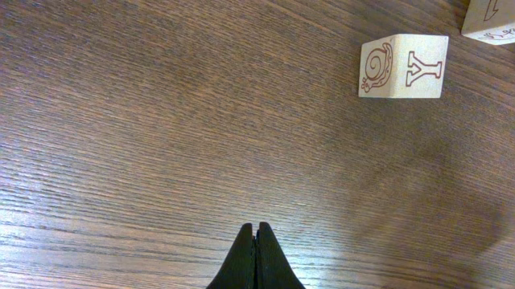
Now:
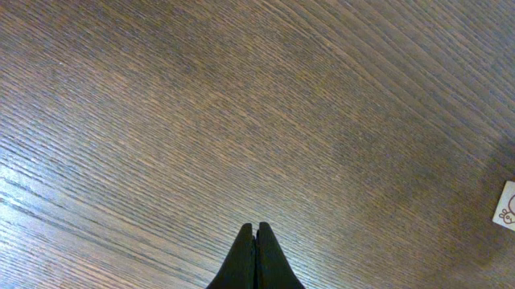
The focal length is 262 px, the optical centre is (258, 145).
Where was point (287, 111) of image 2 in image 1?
[45, 10]
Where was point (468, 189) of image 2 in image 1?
[319, 64]
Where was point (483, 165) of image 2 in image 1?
[329, 32]
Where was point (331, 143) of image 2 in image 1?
[120, 41]
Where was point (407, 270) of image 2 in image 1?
[274, 174]
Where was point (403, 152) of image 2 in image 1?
[220, 34]
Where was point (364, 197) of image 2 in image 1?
[190, 100]
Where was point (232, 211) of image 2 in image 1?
[26, 150]
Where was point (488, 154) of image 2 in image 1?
[332, 17]
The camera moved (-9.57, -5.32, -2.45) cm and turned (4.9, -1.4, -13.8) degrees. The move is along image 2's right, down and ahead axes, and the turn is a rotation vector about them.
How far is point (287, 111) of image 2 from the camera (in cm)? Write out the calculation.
Same point in image 1: (45, 10)
Lens distortion: small
With the camera's turn undone = (45, 10) rotated by (-4.9, 1.4, 13.8) degrees = (98, -3)
Disparity in x = 98 - 287 = -189 px
Pixels from centre = 98 - 258 = -160 px
Depth = (focal length × move right - pixels from centre × move ahead) / disparity = (262 × (-9.57) - (-160) × (-2.45)) / (-189) = (-2507.34 - 392) / (-189) = -2899.34 / (-189) = 15.3 cm
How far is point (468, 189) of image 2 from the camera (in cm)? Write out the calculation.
Same point in image 1: (319, 64)
Lens distortion: small
With the camera's turn undone = (319, 64) rotated by (-4.9, 1.4, 13.8) degrees = (339, 105)
Disparity in x = 339 - 468 = -129 px
Pixels from centre = 339 - 258 = 81 px
Depth = (focal length × move right - pixels from centre × move ahead) / disparity = (262 × (-9.57) - 81 × (-2.45)) / (-129) = (-2507.34 - (-198.45)) / (-129) = -2308.89 / (-129) = 17.9 cm
